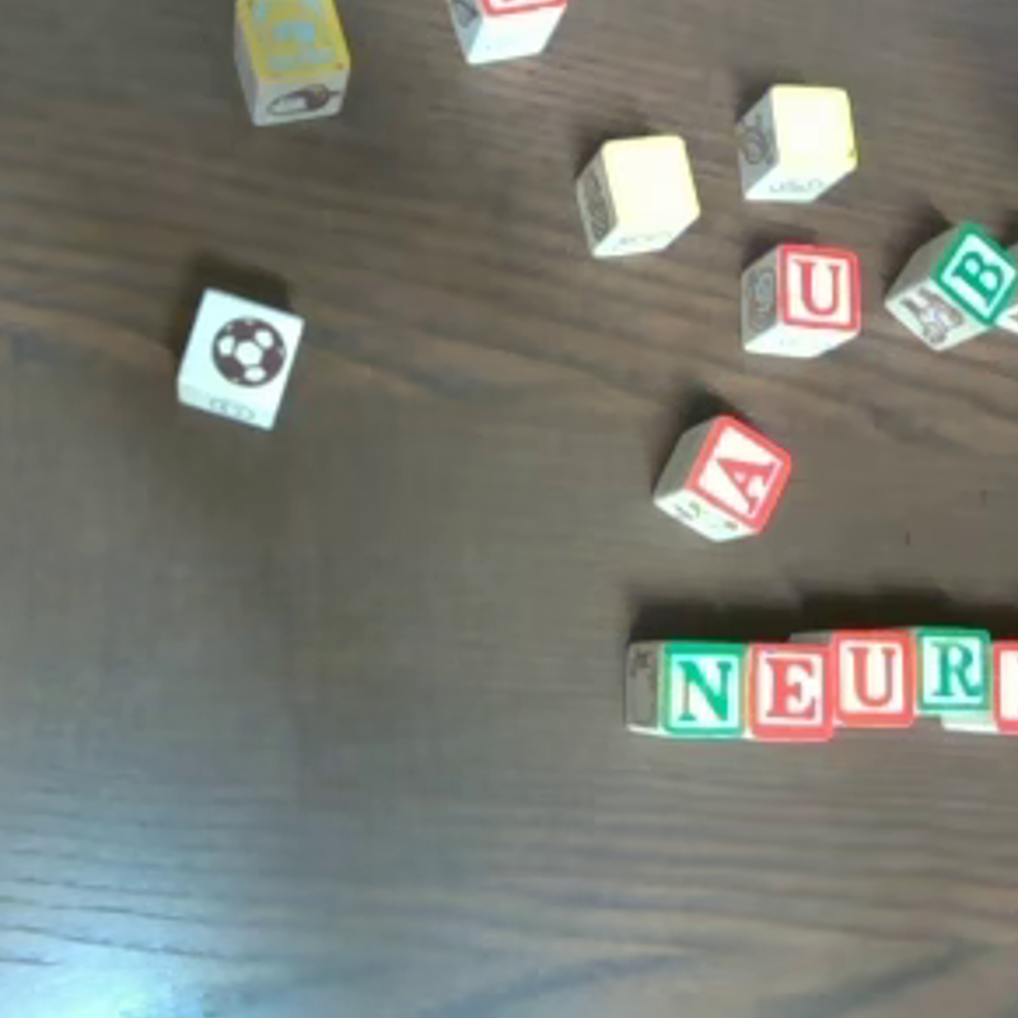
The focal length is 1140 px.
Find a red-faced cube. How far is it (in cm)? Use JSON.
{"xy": [806, 278], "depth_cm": 38.8}
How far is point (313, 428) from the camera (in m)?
0.37
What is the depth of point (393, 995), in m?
0.35
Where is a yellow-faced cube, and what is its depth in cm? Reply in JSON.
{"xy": [634, 187], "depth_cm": 37.5}
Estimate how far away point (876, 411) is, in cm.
42.1
